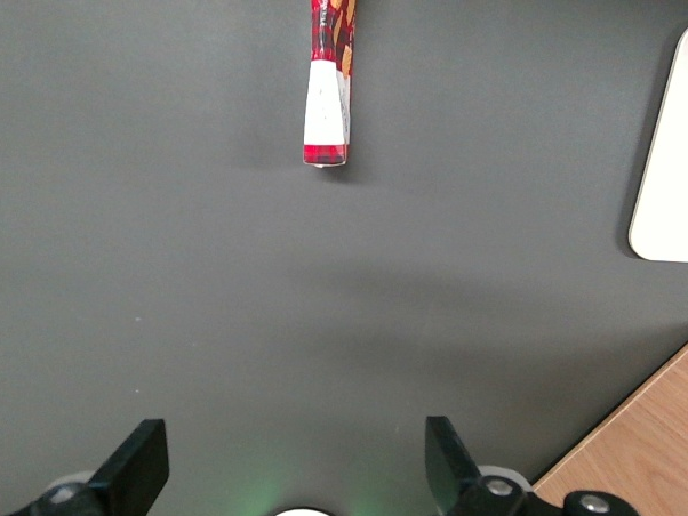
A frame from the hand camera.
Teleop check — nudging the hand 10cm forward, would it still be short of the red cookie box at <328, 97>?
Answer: yes
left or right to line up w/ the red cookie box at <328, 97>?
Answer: right
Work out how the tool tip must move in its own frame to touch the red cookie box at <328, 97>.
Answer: 1.7cm to the right, 17.6cm up, 27.3cm forward
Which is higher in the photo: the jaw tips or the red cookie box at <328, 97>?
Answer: the red cookie box at <328, 97>
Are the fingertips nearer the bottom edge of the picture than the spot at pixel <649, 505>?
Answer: no
